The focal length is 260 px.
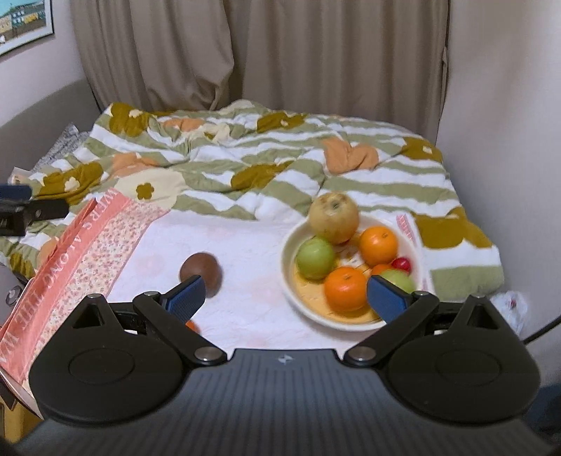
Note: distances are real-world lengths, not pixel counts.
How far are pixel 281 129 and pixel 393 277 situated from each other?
95.9 centimetres

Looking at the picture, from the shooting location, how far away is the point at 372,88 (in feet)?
4.026

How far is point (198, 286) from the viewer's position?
0.382 ft

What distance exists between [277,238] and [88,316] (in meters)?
0.348

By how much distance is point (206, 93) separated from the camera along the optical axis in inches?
51.27

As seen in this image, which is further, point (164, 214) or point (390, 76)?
point (390, 76)

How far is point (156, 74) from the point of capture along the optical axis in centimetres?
118.7

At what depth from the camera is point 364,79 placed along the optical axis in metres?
1.200

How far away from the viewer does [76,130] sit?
113.6 cm

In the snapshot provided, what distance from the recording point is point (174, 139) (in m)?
1.036

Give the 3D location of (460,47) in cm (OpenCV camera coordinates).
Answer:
(79.4, -75.7, 78.5)

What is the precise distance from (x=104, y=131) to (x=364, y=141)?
1.194 meters

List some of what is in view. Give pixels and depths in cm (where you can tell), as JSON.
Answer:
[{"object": "pink floral-edged cloth", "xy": [87, 245], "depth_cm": 39.7}, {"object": "cream bowl", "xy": [290, 280], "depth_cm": 33.4}, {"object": "yellow pear", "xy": [333, 218], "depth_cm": 33.3}, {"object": "brown kiwi", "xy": [203, 268], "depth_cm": 32.5}, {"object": "small red fruit", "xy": [401, 263]}]

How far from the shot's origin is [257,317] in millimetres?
311

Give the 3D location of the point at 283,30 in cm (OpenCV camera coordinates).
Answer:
(0.1, -93.7, 108.8)

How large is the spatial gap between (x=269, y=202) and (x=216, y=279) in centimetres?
38.2

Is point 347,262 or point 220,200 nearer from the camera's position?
point 347,262

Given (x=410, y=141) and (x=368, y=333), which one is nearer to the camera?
(x=368, y=333)
